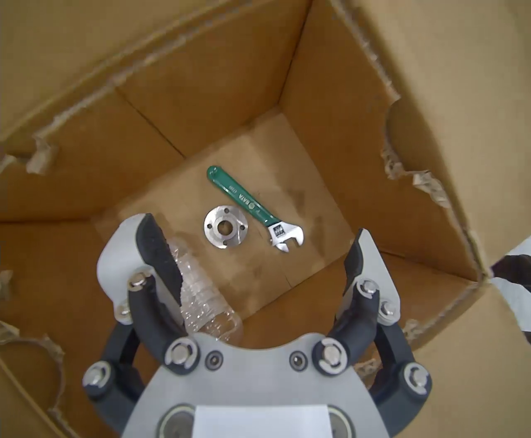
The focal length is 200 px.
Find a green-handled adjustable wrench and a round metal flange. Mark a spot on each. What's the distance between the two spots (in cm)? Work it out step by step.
Green-handled adjustable wrench: pixel (281, 232), depth ≈ 26.4 cm
Round metal flange: pixel (225, 225), depth ≈ 26.5 cm
Difference in the image plane ≈ 7.4 cm
Depth difference = 26.5 − 26.4 = 0.1 cm
Straight-line distance = √(difference in the image plane² + depth difference²) = √(7.4² + 0.1²) = 7.4 cm
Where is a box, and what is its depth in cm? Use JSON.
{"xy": [283, 93], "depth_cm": 23.3}
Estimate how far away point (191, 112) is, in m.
0.167
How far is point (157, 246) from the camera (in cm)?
9.6
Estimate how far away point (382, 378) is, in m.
0.068
